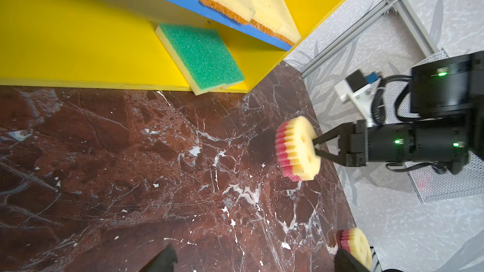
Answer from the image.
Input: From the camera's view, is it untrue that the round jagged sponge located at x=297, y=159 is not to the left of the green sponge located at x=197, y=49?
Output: No.
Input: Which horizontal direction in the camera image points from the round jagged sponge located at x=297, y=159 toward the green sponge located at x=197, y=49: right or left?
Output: Left.
